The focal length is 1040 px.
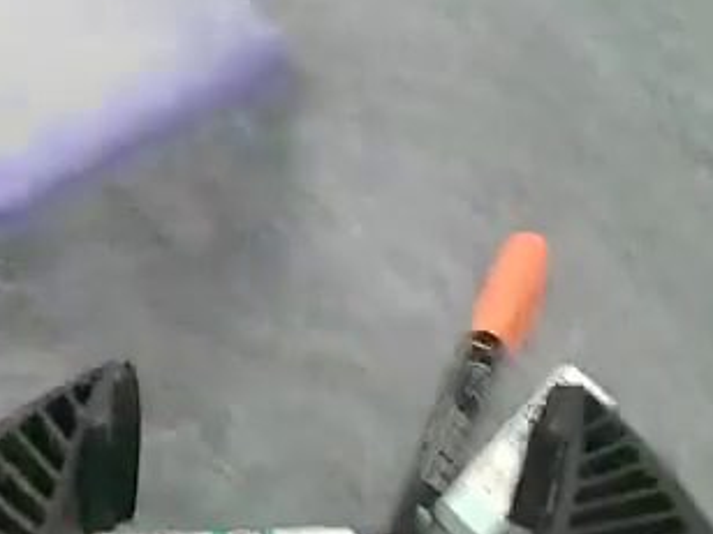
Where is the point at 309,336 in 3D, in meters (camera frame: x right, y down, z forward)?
(-0.014, 0.021, 0.318)

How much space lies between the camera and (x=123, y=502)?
12.2 cm

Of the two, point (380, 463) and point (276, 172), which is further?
point (276, 172)

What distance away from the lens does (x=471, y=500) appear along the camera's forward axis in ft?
0.975

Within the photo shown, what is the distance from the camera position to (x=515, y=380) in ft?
1.061

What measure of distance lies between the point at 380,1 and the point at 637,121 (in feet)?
0.334

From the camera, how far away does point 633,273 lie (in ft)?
1.148

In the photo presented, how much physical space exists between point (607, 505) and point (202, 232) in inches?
9.24

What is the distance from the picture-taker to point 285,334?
317 mm

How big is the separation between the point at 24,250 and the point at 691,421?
20.7 cm

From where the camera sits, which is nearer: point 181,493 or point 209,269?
point 181,493

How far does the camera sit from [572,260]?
348 mm

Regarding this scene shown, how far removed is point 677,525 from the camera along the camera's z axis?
0.346ft

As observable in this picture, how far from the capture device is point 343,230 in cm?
33.8

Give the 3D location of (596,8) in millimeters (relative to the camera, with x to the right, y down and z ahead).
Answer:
(90, -99, 407)

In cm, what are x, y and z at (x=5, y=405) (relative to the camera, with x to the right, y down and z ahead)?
(-9.9, 4.0, 28.9)

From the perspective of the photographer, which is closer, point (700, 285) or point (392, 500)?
point (392, 500)

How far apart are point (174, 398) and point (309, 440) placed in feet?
0.133

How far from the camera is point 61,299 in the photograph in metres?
0.308

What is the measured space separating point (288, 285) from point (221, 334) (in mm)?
27

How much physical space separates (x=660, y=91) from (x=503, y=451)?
0.158 m

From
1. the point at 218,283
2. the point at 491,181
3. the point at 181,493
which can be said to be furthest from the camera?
the point at 491,181

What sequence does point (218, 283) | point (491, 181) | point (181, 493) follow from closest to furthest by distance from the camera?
1. point (181, 493)
2. point (218, 283)
3. point (491, 181)
